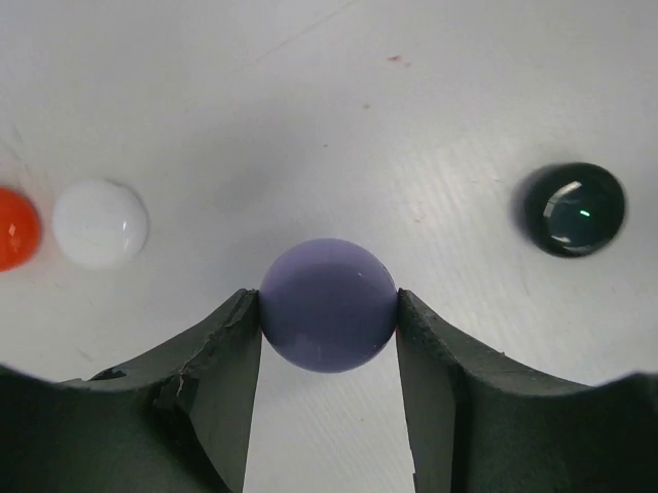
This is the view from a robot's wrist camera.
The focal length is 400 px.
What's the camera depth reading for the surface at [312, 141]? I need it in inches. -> 8.5 inches
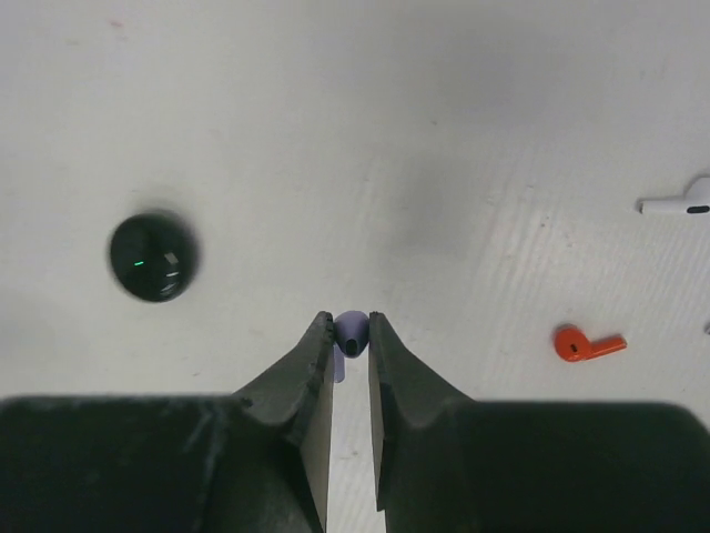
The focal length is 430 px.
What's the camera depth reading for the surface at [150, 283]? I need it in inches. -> 9.0 inches
